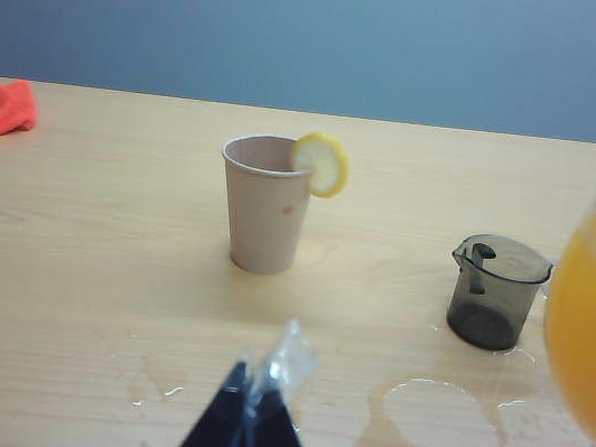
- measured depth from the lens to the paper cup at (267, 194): 14 inches
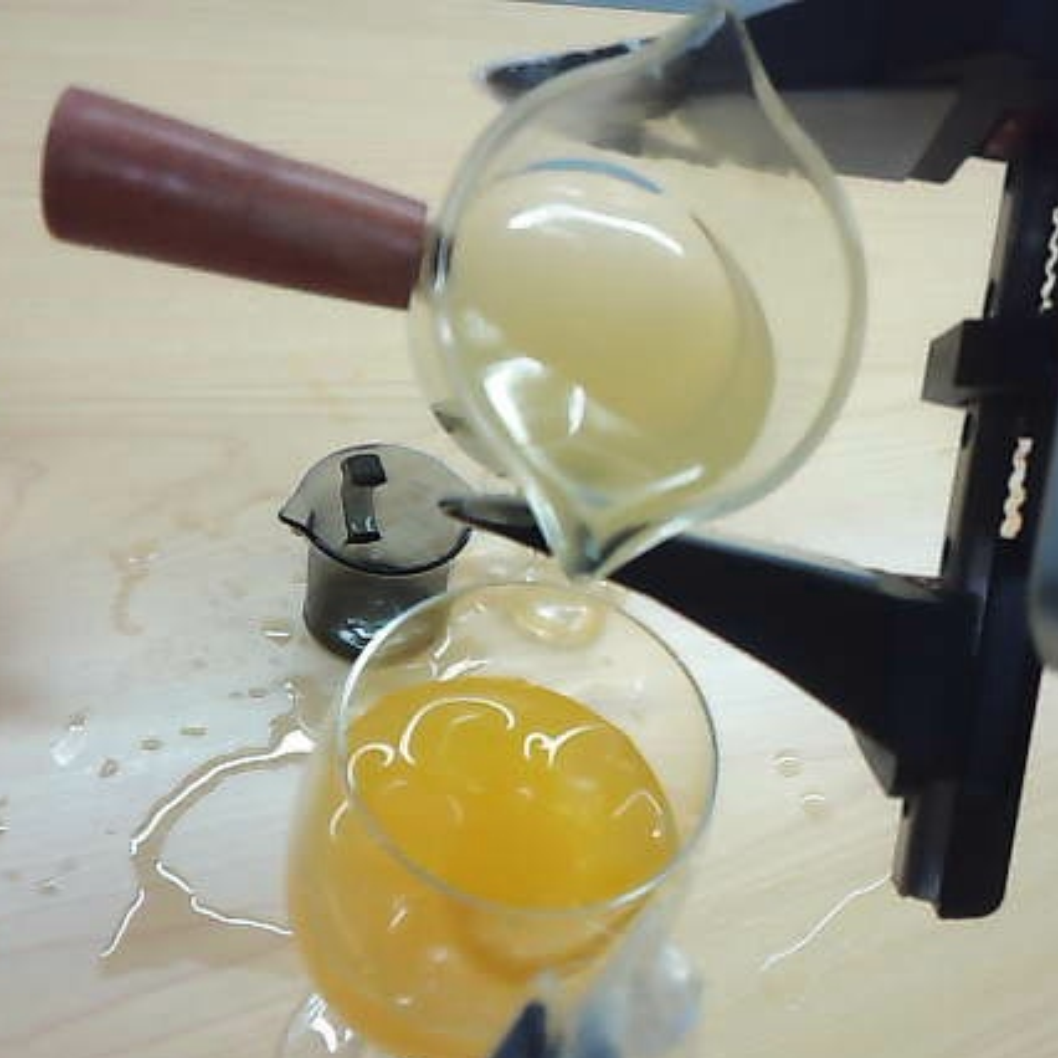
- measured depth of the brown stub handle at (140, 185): 5 inches
